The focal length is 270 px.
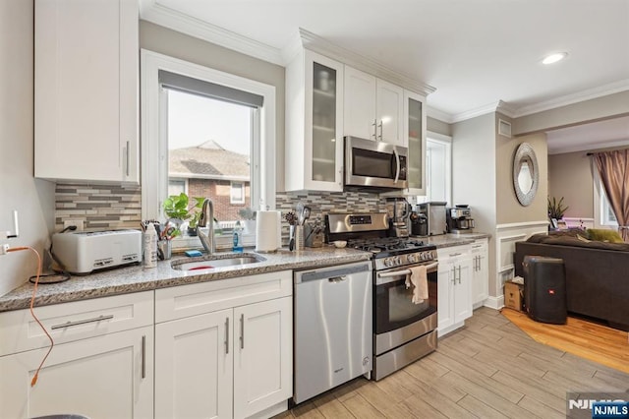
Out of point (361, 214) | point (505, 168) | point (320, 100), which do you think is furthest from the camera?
point (505, 168)

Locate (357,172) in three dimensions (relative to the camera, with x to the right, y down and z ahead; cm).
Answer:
(37, -32, 235)

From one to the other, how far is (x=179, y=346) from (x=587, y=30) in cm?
346

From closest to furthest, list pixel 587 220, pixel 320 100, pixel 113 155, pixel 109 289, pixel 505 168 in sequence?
pixel 109 289, pixel 113 155, pixel 320 100, pixel 505 168, pixel 587 220

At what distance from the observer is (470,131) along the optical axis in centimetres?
369

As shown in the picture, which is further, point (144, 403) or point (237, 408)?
point (237, 408)

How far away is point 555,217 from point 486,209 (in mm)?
3749

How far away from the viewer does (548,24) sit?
196cm

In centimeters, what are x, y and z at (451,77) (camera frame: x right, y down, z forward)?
(140, -135, 275)

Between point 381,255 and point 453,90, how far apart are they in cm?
227

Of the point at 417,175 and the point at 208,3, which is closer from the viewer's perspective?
the point at 208,3

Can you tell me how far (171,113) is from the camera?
198cm

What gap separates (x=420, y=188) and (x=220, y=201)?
2.12 meters

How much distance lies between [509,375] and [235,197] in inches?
101

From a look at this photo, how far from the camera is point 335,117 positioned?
2260 mm

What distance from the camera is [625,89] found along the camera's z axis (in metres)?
2.84

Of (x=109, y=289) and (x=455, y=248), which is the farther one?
(x=455, y=248)

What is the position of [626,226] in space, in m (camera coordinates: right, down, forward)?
(6.43, 0.35, 5.54)

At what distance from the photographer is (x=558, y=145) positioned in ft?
19.0

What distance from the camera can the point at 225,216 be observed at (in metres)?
2.20

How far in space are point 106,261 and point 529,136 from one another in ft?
16.7

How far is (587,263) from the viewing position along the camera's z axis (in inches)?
118

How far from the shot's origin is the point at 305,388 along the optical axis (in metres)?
1.69
